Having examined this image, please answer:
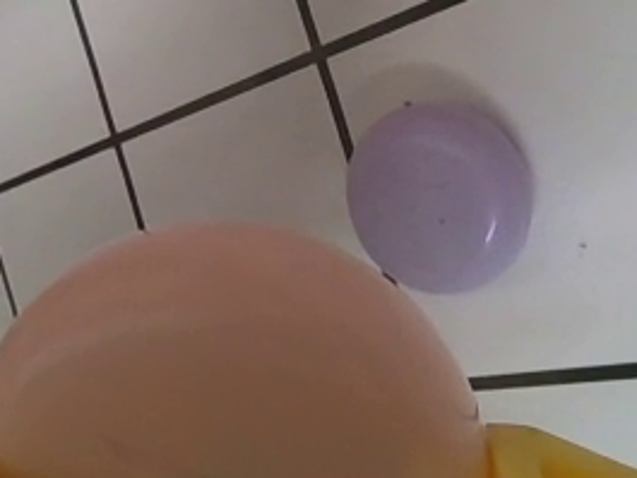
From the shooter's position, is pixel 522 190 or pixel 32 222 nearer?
pixel 522 190

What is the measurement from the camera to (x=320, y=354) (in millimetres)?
87

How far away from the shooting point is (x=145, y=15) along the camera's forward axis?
31.4 centimetres

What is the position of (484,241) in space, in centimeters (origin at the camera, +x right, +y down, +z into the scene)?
(4.0, 0.0, 23.7)

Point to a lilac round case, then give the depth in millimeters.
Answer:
(438, 195), 238 millimeters

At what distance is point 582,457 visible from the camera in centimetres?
8.8

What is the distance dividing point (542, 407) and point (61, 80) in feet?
0.680

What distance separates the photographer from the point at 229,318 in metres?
0.087

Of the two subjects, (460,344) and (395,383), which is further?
(460,344)

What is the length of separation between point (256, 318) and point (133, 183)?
260mm

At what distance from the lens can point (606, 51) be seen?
0.224 meters

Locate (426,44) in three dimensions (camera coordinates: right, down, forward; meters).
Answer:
(0.028, -0.052, 0.252)

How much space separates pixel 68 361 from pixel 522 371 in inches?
7.46

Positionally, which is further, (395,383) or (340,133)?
(340,133)

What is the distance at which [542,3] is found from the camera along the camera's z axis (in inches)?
9.07

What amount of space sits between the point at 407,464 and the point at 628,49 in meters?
0.160

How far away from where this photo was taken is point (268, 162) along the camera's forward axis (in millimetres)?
297

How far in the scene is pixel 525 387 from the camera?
0.261 metres
